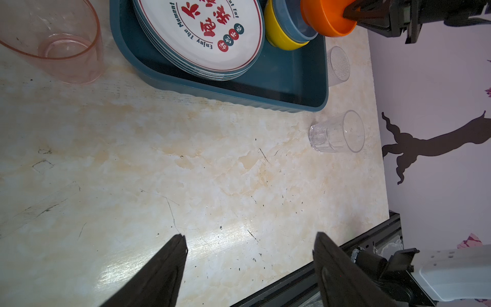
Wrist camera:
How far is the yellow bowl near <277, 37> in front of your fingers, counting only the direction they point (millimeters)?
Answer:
Roughly 313 mm.
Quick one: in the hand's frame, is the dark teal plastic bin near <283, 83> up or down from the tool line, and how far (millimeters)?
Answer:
For the arm to point straight at the dark teal plastic bin near <283, 83>, its up/down shift in the gripper frame is 32 mm up.
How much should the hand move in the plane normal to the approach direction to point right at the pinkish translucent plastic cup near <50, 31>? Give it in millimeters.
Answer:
It's 228 mm left and 110 mm up in the gripper's frame.
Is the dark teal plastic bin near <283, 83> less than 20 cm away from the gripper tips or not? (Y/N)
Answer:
N
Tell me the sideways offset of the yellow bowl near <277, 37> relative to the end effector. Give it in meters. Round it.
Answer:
Should be 0.06 m right.
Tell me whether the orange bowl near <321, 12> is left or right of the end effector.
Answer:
For the orange bowl near <321, 12>, it's right.
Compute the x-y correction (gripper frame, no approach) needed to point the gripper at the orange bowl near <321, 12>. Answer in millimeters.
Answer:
The sideways and vertical offset from the gripper's axis to the orange bowl near <321, 12> is 108 mm right and 138 mm up.
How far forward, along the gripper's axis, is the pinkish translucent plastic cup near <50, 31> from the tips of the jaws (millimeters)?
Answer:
Looks like 175 mm.
